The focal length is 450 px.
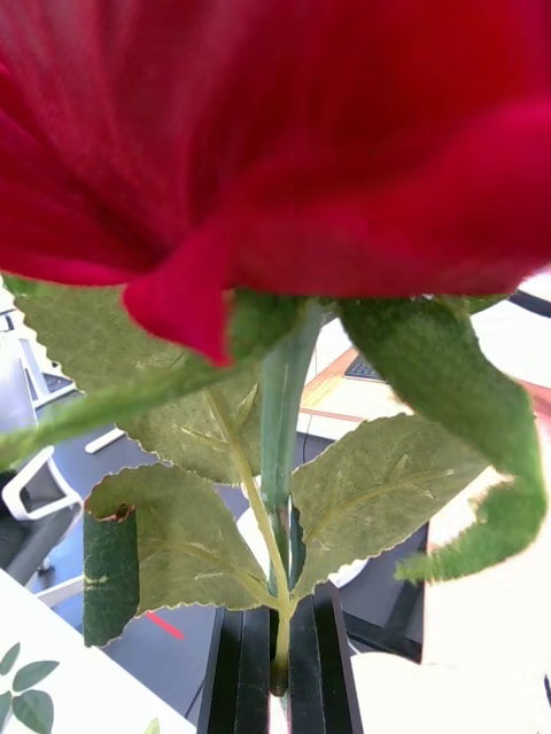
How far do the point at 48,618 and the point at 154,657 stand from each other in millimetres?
890

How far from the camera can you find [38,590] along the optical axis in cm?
164.7

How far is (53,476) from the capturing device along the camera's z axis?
4.416ft

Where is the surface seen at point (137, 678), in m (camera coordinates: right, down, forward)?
(-0.402, 0.941, 1.354)

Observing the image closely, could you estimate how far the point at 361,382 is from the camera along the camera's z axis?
1.163 meters

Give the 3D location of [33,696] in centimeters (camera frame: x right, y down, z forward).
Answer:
(-30.4, 42.4, 57.6)

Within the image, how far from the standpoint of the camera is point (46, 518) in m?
1.288

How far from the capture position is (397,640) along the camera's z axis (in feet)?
4.350

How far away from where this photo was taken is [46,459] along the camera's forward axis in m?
1.302

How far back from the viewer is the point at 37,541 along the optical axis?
4.098 feet

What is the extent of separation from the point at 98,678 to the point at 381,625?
41.44 inches

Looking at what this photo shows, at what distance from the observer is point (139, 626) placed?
151.7cm

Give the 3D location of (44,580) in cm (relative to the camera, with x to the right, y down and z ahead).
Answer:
(-88.1, 83.0, 174.5)

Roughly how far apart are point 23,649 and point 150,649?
3.060 feet

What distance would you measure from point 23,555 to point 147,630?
0.536 metres

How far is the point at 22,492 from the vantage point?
4.067ft
